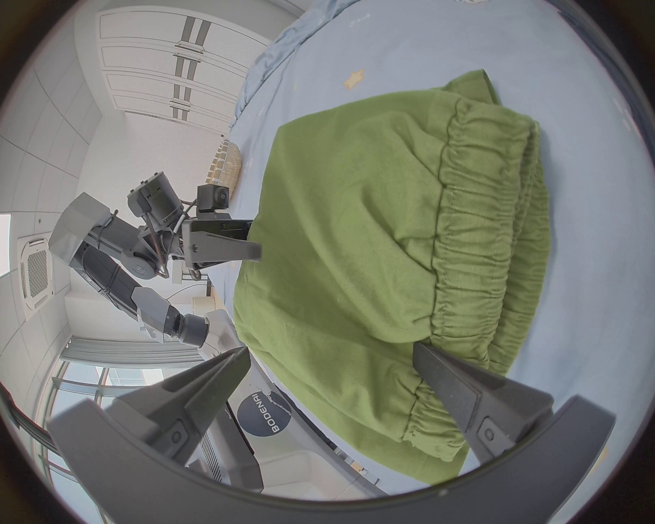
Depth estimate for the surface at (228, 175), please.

Depth: 404 mm.

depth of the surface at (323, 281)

That's 130 mm.

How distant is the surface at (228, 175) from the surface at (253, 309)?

About 425 mm, straight-line.

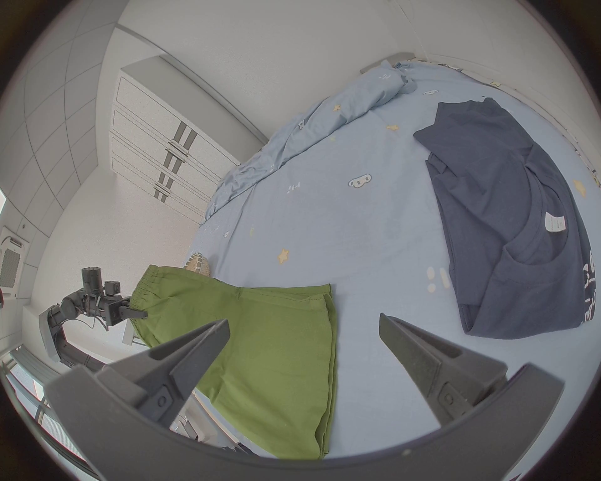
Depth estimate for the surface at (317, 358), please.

Depth: 200 mm.

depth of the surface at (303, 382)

That's 192 mm.

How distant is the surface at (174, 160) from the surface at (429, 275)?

About 2031 mm, straight-line.

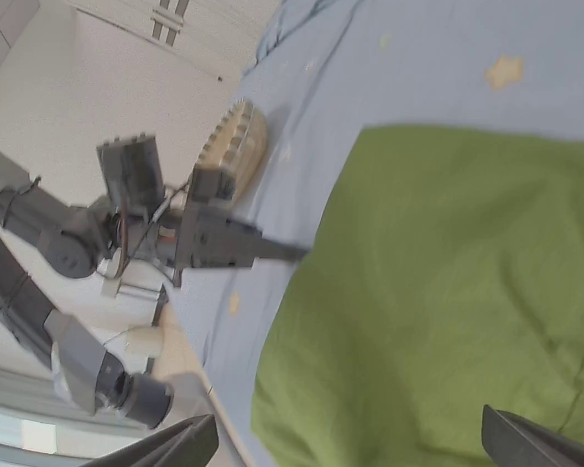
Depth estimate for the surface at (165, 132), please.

Depth: 2647 mm.

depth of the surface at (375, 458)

That's 131 mm.

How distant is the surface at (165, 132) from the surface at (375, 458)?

About 3020 mm, straight-line.

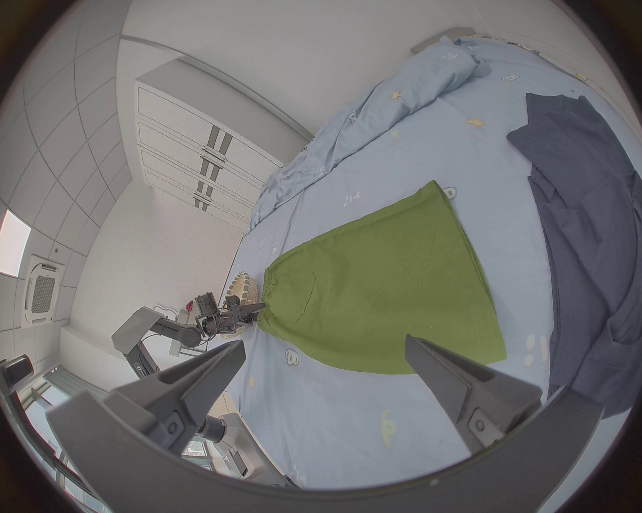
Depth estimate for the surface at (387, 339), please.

Depth: 210 mm.

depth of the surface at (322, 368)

That's 283 mm.

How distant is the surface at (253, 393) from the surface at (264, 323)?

About 225 mm, straight-line.

